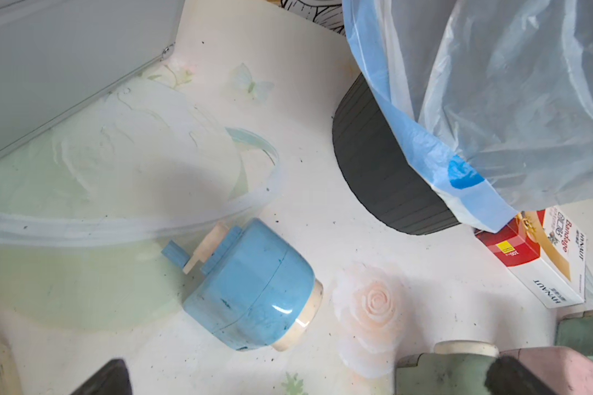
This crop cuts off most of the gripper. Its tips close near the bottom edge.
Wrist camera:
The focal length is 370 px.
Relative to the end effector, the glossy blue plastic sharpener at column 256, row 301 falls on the left.
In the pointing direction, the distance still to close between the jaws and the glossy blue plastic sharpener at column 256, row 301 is 9.7cm.
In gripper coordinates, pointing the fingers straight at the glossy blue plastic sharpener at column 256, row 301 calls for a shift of 3.4cm to the left and 7.0cm down.
